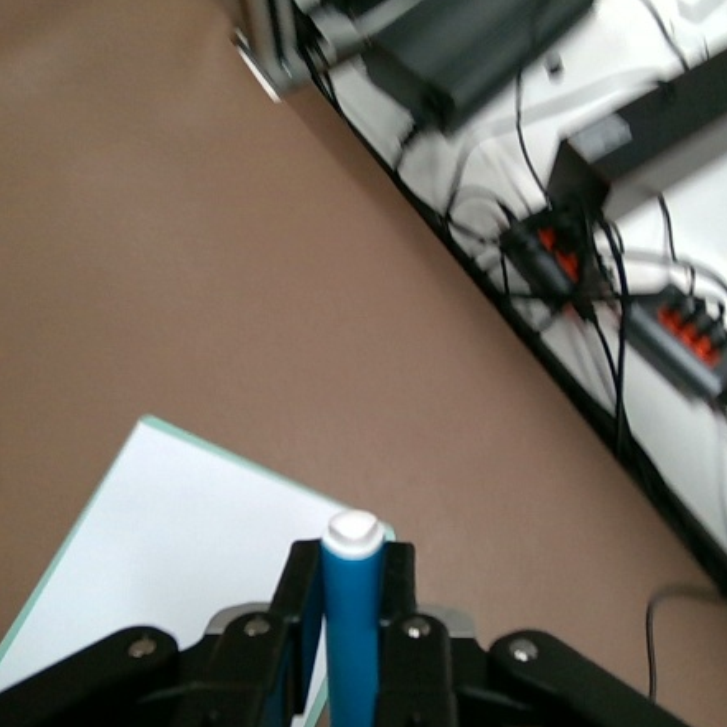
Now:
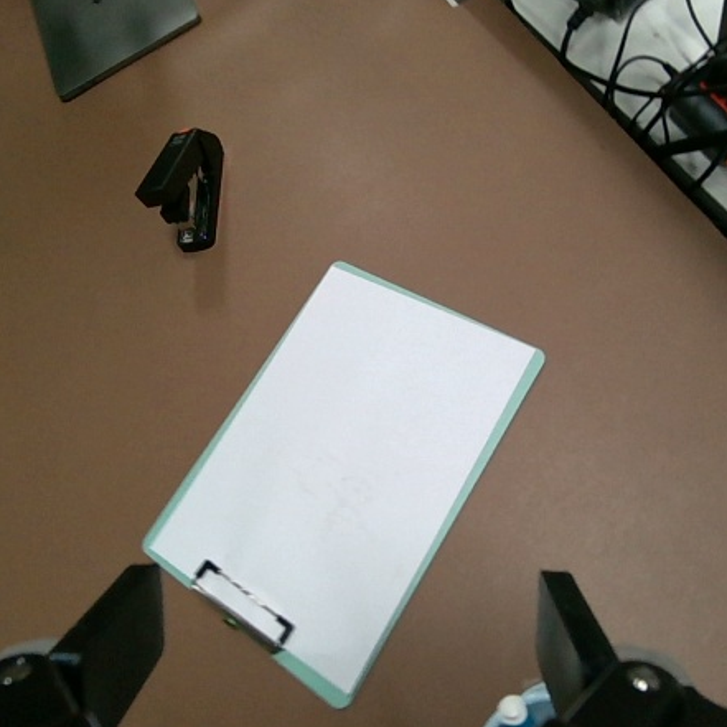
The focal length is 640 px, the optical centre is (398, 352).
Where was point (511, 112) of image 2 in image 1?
[344, 237]
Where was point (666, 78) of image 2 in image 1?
[503, 219]
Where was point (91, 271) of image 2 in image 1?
out of view
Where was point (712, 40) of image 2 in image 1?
[543, 183]
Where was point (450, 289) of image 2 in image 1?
[286, 452]
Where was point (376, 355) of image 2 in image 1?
[201, 539]
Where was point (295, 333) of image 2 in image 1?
[95, 512]
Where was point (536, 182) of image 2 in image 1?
[375, 323]
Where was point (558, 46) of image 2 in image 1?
[390, 163]
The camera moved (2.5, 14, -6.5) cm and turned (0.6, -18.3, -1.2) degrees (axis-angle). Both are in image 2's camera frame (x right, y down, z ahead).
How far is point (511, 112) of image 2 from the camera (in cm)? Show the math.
Same point in image 1: (344, 237)
Lens distortion: small
With the camera's turn undone = (344, 237) rotated by (-0.6, 18.3, 1.2) degrees = (554, 242)
Parallax in y = 242 − 112 = 130 px
Pixels from centre = 242 − 352 = -110 px
Depth = (focal length × move down − pixels from centre × move ahead) / parallax = (640 × 14 − (-110) × (-6.5)) / 130 = (8960 − 715) / 130 = 8245 / 130 = 63.4 cm
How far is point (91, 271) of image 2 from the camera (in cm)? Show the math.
Same point in image 1: out of view, so can't triangulate
Estimated depth ≈ 68.9 cm
